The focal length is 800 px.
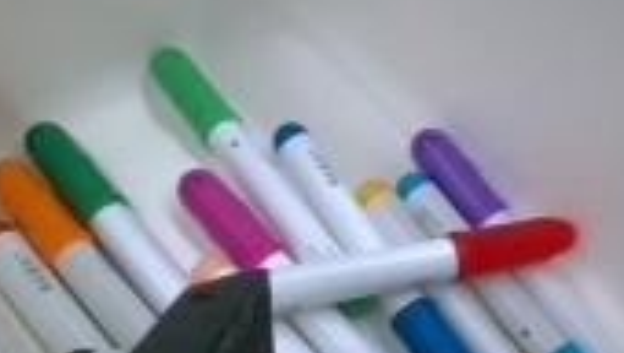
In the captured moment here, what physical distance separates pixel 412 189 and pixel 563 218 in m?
0.058

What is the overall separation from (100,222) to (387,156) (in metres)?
0.110

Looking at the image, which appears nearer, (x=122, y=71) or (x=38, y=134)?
(x=38, y=134)

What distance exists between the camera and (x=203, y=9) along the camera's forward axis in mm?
338

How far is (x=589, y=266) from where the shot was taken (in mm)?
277

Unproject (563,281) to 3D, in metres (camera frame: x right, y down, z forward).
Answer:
(0.093, 0.038, 0.283)

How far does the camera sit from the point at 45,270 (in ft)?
0.938

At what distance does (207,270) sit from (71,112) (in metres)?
0.087

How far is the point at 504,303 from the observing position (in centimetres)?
27.5

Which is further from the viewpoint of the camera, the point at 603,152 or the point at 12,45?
the point at 12,45

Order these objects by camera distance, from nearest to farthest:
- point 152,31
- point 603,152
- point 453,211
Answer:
point 603,152 < point 453,211 < point 152,31

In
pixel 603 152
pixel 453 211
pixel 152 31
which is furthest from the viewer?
pixel 152 31

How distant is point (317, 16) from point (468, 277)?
12.9 centimetres

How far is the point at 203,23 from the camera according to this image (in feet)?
1.118

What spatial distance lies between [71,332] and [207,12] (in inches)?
5.49

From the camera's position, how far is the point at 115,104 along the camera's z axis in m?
0.331

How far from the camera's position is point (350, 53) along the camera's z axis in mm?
338

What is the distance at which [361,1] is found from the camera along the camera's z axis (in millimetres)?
317

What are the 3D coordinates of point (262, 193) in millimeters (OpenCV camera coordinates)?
(-17, 7, 302)

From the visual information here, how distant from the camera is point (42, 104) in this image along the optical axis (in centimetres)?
31.9

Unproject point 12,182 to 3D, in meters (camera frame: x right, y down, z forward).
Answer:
(-0.102, 0.003, 0.298)

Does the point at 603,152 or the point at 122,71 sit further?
the point at 122,71

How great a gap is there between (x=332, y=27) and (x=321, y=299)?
0.123 meters
